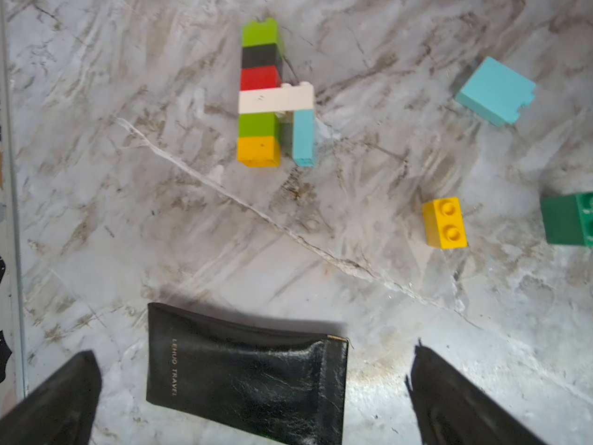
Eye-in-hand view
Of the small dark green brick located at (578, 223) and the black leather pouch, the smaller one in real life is the small dark green brick.
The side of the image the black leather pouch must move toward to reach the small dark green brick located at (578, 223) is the right.
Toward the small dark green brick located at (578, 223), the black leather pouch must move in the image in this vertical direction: up.
